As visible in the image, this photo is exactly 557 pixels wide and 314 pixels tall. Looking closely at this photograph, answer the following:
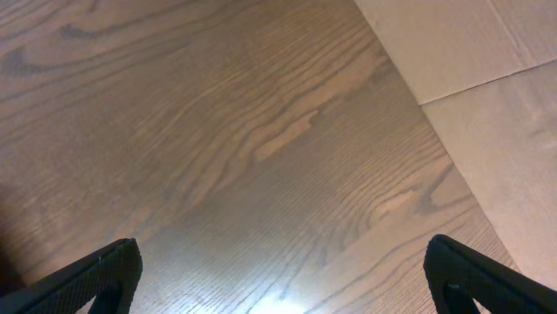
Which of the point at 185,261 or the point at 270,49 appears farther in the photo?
the point at 270,49

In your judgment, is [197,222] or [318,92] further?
[318,92]

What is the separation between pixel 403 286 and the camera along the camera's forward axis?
43.7 cm

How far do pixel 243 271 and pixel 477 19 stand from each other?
1.378 ft

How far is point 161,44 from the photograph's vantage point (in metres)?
0.39

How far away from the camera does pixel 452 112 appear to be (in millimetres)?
412

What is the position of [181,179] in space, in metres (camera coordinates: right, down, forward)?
(-0.128, 0.032, 0.382)

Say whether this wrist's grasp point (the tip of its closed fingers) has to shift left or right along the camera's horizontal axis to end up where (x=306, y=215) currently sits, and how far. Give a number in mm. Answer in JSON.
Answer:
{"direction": "right", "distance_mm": 45}

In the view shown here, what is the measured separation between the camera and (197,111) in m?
0.39

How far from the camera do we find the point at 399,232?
17.36 inches

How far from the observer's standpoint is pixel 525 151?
34.9 cm

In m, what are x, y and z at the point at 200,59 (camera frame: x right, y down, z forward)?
(-0.106, -0.135, 0.396)

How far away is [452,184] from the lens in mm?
465

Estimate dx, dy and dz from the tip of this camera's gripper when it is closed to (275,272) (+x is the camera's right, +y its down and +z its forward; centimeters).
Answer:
(0.0, 13.0, 30.4)

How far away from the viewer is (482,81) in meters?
0.35

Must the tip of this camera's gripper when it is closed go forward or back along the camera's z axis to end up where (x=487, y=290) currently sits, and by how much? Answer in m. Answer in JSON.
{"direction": "back", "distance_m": 0.025}

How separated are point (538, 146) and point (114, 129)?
1.726ft

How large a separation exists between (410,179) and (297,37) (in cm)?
28.3

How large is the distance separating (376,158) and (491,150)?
15.3 cm

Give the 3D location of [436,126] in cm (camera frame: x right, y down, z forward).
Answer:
(26.1, -4.8, 45.6)

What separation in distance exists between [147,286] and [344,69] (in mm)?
416

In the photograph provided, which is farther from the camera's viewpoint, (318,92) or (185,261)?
(318,92)

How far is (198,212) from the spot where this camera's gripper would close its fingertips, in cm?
31.0

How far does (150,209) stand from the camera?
0.37m

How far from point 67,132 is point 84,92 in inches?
2.16
